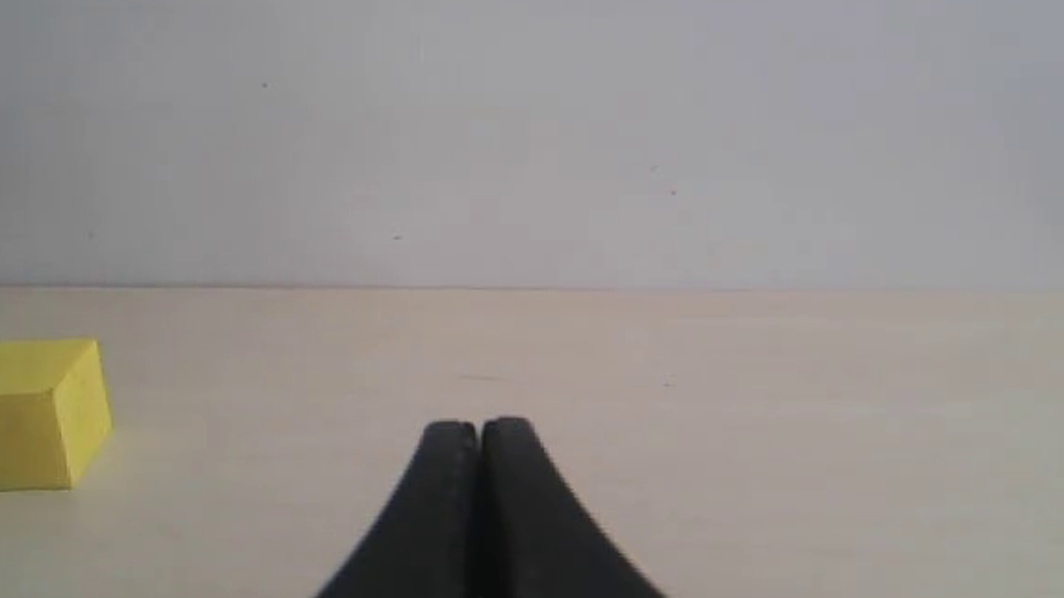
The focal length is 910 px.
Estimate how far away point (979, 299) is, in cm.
67.0
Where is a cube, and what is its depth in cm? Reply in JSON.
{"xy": [26, 413], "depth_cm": 43.8}
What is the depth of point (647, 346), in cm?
59.8
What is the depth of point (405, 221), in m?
0.680
